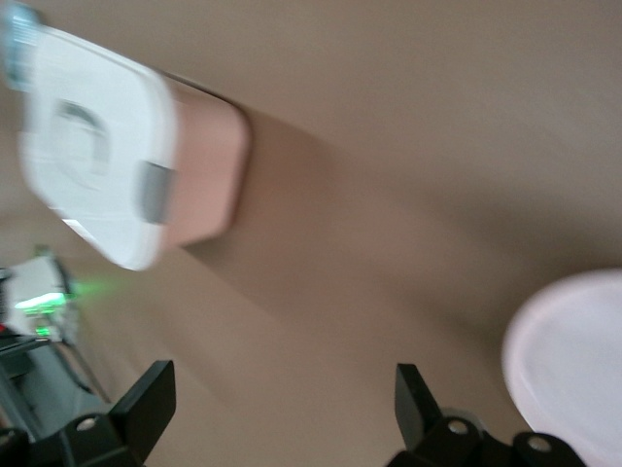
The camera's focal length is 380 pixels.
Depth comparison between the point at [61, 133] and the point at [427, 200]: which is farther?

the point at [61, 133]

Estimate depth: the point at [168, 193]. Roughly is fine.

41 centimeters

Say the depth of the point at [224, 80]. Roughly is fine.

52 centimeters

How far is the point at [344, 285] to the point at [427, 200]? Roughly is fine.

14 centimeters

